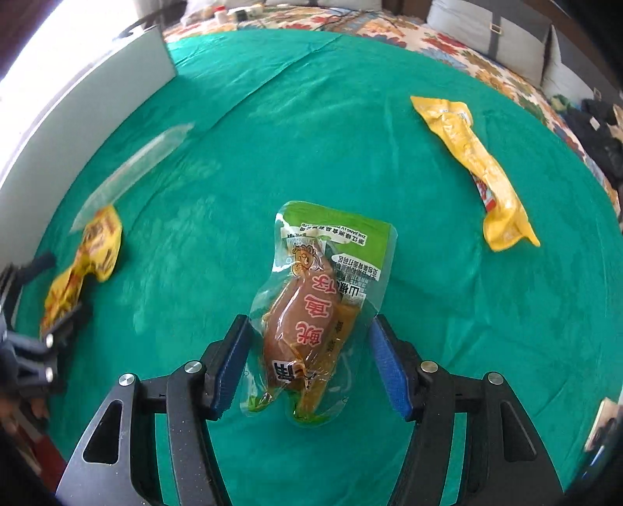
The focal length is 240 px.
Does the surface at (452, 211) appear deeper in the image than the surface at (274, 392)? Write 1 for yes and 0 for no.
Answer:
1
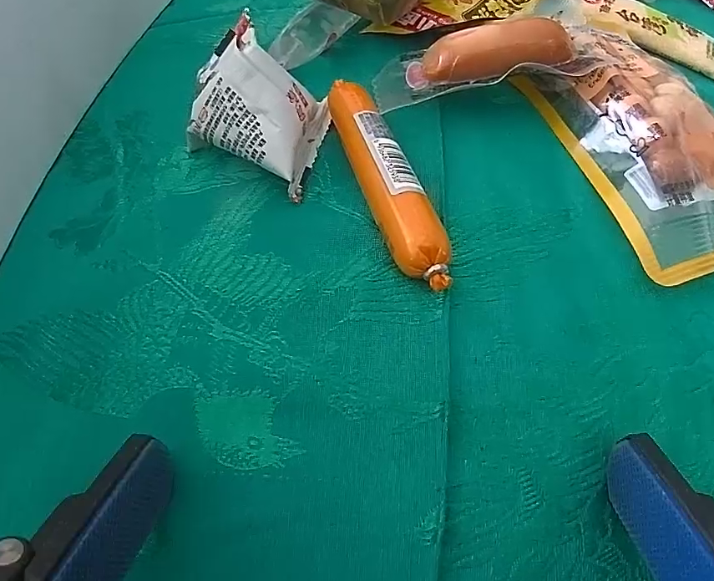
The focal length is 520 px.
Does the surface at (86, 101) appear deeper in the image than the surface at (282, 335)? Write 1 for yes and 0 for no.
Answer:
1
